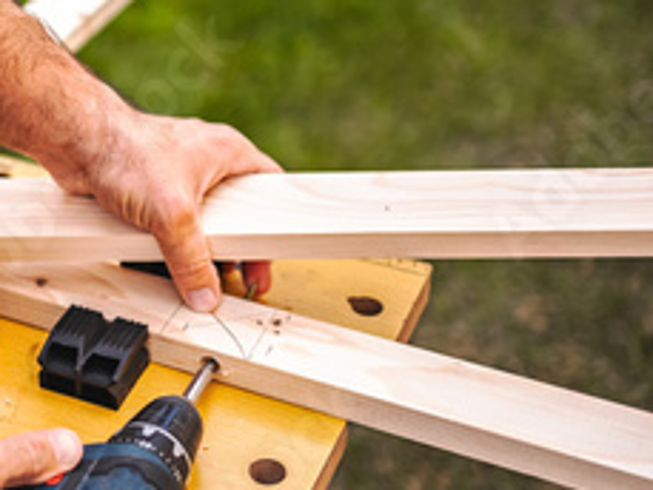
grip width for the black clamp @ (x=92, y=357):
0.060 metres.
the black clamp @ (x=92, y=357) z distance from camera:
1.106 metres.
